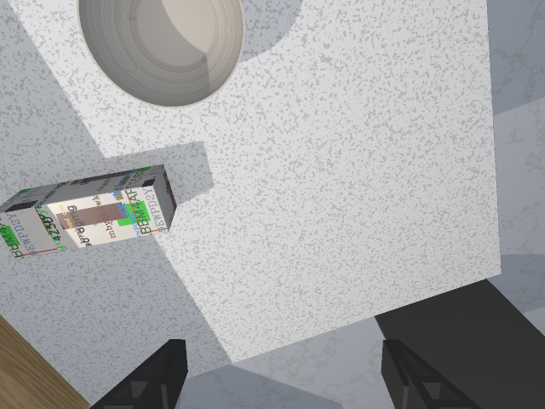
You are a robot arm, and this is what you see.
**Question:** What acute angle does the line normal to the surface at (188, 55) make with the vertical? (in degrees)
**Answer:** About 0 deg

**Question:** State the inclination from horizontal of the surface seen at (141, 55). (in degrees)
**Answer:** About 57 deg

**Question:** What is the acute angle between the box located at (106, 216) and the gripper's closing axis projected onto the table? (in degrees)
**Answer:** About 8 deg

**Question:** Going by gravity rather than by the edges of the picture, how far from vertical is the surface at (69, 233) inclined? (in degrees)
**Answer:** About 90 deg

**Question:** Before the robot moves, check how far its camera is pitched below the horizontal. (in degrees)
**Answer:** About 63 deg

